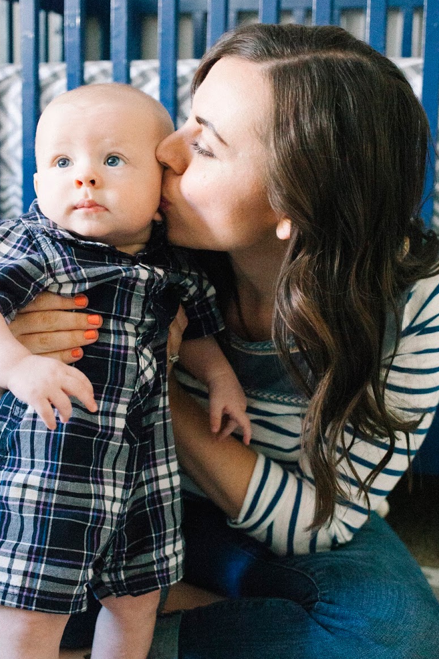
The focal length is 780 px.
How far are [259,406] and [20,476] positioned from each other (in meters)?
0.37

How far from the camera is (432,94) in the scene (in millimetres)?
1166

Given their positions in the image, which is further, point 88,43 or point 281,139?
point 88,43

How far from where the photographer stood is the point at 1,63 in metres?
2.51

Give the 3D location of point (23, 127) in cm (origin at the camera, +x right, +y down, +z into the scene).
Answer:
(-33, -34, 131)

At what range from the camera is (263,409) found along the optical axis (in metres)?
0.99

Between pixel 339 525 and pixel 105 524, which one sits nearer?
pixel 105 524

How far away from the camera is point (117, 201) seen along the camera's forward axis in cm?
77

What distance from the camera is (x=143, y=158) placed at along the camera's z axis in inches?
31.3

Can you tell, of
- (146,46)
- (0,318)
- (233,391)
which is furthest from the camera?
(146,46)

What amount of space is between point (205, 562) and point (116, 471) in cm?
32

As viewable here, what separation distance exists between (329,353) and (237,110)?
0.27 metres

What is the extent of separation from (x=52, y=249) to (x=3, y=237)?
5 centimetres

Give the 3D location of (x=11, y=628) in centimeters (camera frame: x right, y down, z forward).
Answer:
(-18, 26, 69)

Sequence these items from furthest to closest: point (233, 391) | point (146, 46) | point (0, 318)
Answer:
point (146, 46) → point (233, 391) → point (0, 318)

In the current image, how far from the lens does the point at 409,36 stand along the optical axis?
7.42 ft

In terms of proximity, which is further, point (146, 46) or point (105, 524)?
point (146, 46)

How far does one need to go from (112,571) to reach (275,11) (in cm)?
84

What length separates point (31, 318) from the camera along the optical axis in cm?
76

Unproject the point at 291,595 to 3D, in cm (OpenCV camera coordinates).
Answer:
(8, 30, 88)

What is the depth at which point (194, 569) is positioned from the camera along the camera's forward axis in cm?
101

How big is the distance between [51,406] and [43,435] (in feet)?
0.18

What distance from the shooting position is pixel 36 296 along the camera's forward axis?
753 mm
